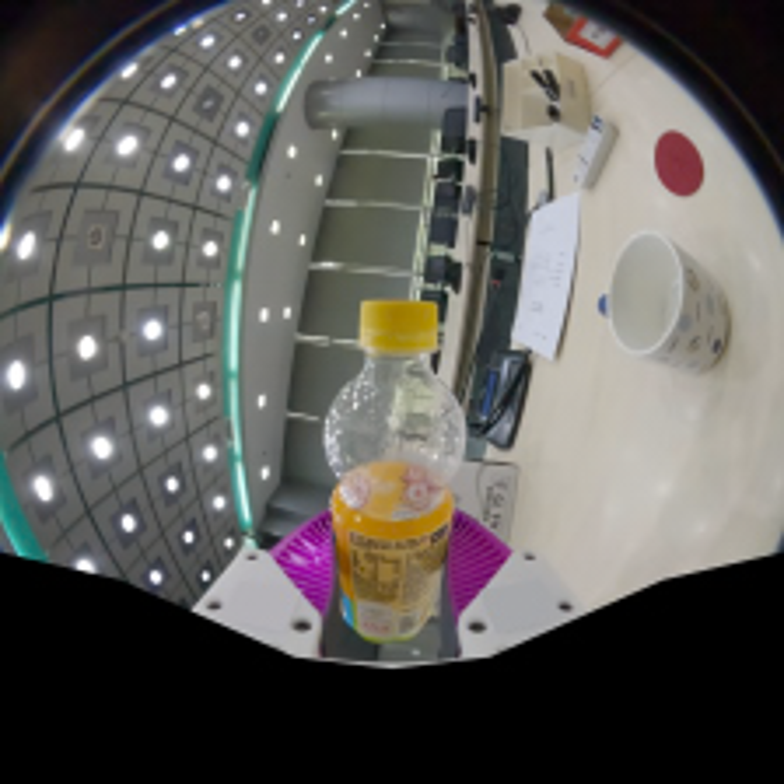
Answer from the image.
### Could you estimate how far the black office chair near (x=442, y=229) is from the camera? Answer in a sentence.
The black office chair near (x=442, y=229) sits about 432.3cm away.

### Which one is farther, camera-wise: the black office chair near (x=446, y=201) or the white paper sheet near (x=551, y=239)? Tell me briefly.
Farther: the black office chair

